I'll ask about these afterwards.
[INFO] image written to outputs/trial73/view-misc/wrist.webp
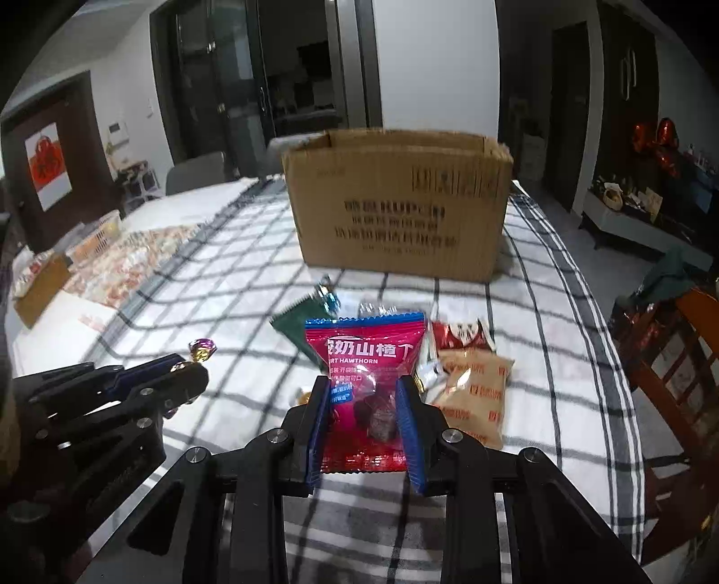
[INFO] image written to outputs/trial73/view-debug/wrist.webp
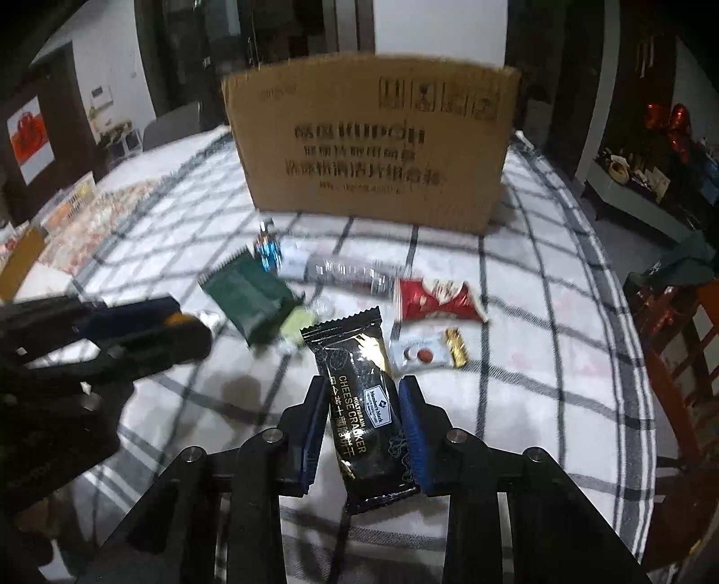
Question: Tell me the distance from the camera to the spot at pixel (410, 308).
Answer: 0.173 metres

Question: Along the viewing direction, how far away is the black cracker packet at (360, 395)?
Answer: 0.120 metres

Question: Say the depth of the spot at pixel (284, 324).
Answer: 0.183 metres

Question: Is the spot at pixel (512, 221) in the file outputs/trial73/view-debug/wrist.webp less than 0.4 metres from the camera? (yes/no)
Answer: yes

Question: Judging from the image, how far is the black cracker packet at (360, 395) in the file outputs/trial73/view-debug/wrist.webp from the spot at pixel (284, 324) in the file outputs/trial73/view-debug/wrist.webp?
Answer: 0.087 metres

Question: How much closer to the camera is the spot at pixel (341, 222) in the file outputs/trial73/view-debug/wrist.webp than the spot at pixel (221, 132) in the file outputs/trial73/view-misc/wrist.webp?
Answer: 1.189 metres

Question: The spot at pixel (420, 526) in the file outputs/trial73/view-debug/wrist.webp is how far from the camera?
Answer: 0.108 metres

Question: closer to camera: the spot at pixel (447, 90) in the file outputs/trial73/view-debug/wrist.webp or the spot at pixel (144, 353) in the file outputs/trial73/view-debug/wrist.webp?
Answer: the spot at pixel (144, 353) in the file outputs/trial73/view-debug/wrist.webp

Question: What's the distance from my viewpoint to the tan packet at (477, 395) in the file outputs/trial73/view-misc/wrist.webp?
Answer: 0.178 metres

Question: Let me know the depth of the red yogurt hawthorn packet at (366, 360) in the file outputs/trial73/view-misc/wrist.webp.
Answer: 0.123 metres

